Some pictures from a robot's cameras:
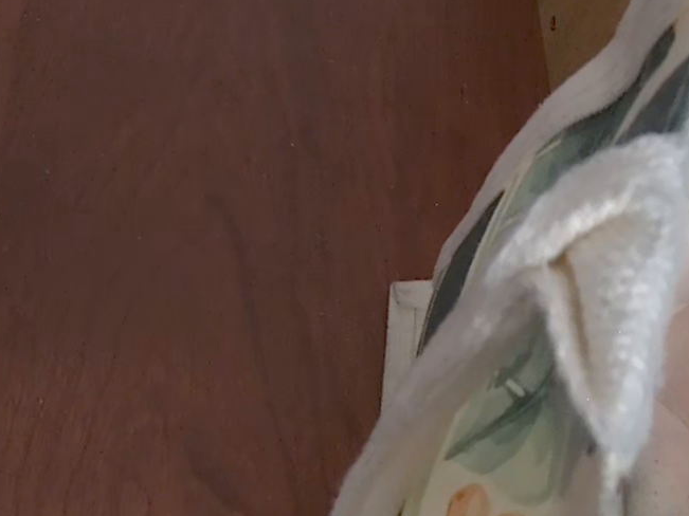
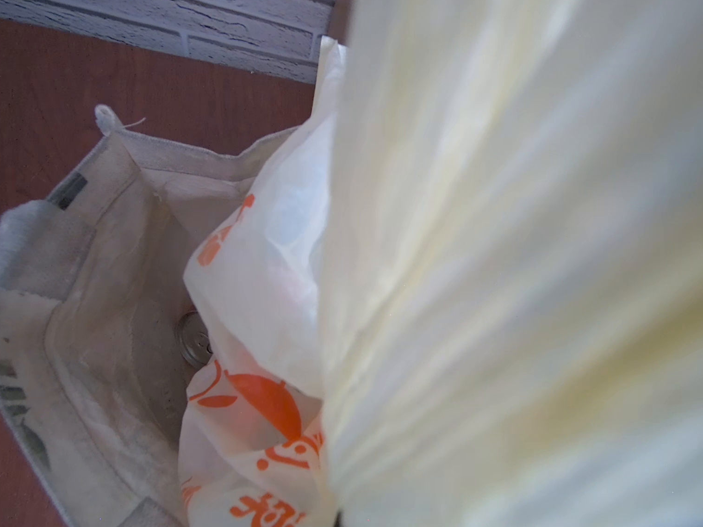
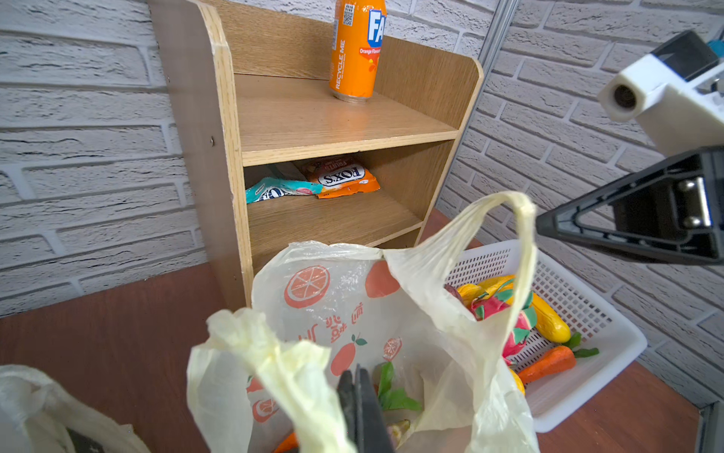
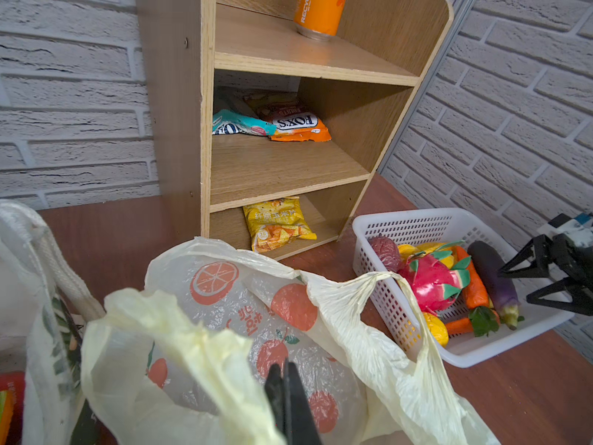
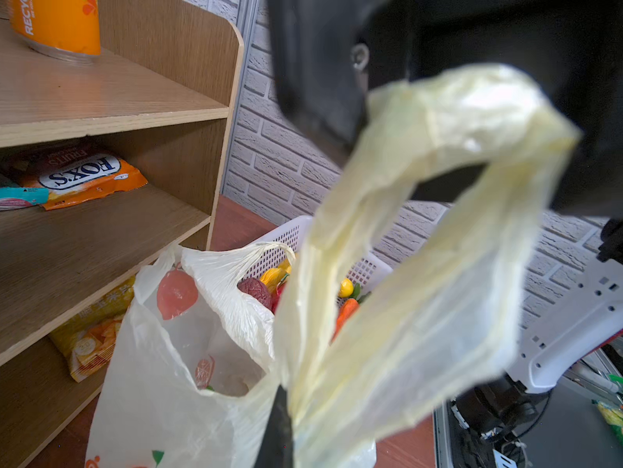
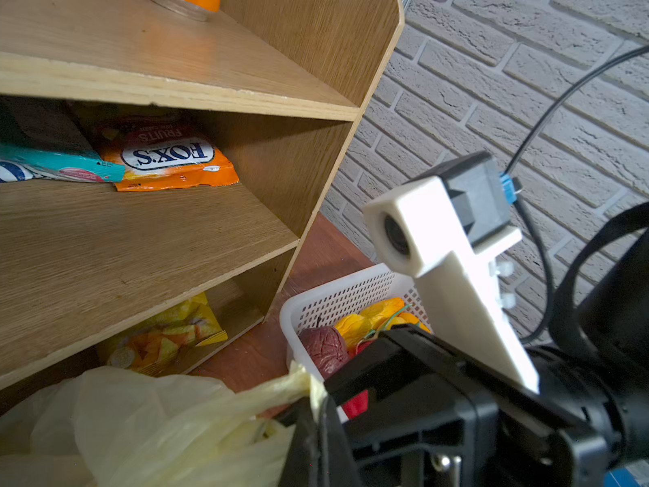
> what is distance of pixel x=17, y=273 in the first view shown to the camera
It's roughly 32.8 centimeters from the lens.
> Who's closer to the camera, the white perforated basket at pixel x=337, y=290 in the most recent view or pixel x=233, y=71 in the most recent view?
It's pixel x=233, y=71 in the most recent view.
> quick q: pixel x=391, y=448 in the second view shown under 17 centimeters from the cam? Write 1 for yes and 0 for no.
1
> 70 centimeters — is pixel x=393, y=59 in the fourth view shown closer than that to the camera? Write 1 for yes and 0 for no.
1
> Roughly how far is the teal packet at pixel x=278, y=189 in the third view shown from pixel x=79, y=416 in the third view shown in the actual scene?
Roughly 31.2 centimeters in a straight line.
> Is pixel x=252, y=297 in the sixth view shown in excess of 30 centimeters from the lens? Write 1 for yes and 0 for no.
1
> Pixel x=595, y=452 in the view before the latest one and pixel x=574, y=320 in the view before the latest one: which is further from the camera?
Pixel x=595, y=452 in the view before the latest one, by depth.
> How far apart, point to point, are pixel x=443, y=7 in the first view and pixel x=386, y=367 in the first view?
I get 19.9 centimeters.
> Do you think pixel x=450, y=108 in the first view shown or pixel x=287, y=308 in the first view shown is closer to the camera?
Going with pixel x=287, y=308 in the first view shown.
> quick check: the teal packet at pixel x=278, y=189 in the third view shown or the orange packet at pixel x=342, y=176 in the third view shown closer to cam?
The teal packet is closer.
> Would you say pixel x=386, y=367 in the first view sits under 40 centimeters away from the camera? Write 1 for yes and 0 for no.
1
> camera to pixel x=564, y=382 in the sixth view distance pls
I'd estimate 12.4 centimeters.
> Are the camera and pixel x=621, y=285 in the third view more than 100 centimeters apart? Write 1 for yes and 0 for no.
0
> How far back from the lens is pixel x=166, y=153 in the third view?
Pixel x=166, y=153 in the third view sits about 40.7 centimeters away.
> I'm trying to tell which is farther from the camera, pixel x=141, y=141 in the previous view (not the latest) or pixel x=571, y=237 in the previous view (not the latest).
Pixel x=571, y=237 in the previous view (not the latest) lies farther out.
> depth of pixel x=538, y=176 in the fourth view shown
About 59.9 centimeters from the camera.
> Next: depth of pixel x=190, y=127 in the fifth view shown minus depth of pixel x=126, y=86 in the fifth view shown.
Something like 10.2 centimeters.
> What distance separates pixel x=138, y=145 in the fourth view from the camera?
The depth is 47.6 centimeters.
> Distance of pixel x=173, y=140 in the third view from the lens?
Maybe 40.2 centimeters.
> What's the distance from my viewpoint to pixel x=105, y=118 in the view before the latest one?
About 18.1 centimeters.
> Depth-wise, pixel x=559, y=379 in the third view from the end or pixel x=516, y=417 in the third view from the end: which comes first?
Pixel x=516, y=417 in the third view from the end is nearer the lens.
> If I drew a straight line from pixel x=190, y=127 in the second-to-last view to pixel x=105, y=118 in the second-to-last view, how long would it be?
It's about 18.1 centimeters.
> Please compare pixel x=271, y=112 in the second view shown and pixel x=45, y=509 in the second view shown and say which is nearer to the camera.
Pixel x=45, y=509 in the second view shown, it seems.
